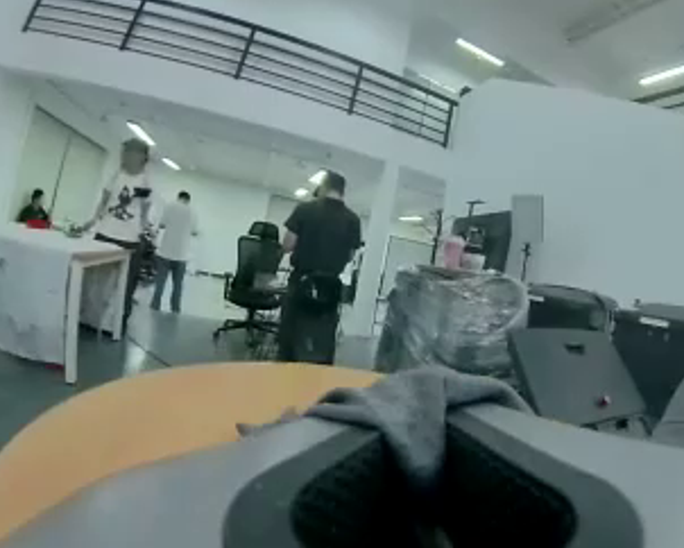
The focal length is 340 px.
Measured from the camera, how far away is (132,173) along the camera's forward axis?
2.659 m

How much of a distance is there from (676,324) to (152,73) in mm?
5136

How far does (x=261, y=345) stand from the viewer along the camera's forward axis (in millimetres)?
3480

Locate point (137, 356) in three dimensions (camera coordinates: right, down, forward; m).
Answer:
(-1.559, 0.644, 2.510)

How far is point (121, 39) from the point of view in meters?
3.452

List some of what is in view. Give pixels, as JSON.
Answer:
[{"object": "grey cloth", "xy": [422, 426]}]

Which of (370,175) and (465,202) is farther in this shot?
(370,175)

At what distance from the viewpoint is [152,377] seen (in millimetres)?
705

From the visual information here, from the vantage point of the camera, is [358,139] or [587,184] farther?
[358,139]

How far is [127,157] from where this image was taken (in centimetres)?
260.7

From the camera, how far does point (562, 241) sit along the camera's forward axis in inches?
97.98

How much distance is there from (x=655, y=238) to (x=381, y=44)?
173.75 inches

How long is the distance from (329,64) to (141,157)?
2.751 m

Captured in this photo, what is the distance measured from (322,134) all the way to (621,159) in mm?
3338

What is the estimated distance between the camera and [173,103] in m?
3.679

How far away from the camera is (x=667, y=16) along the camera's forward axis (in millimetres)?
3114

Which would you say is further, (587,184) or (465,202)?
(465,202)

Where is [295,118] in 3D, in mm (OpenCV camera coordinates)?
(-627, -1896, 4009)
